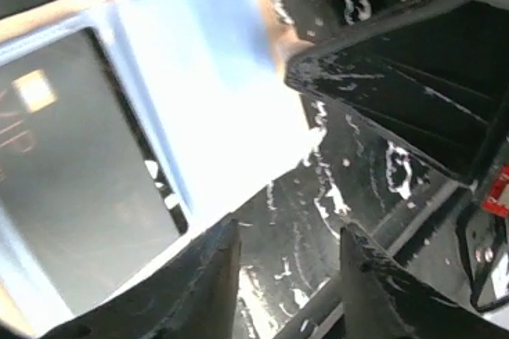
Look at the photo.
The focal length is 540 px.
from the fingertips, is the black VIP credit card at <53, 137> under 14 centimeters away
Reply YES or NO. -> YES.
